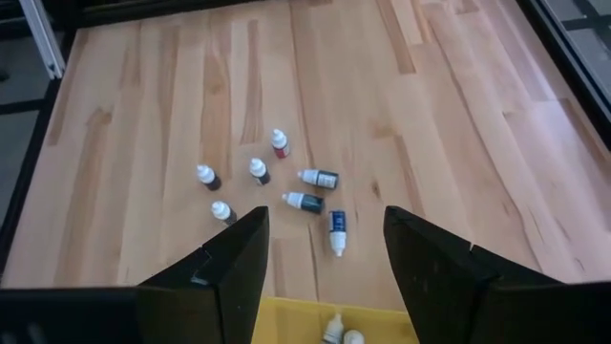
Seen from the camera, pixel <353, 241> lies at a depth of 34.3 centimetres.
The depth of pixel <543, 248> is 32.1 centimetres.
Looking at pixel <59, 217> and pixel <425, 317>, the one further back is pixel <59, 217>.
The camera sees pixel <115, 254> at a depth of 35.9 centimetres.
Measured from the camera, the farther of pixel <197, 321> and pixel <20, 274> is pixel <20, 274>.
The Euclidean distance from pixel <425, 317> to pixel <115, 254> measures 37.7 centimetres.
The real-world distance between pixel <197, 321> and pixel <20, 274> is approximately 44.8 centimetres.
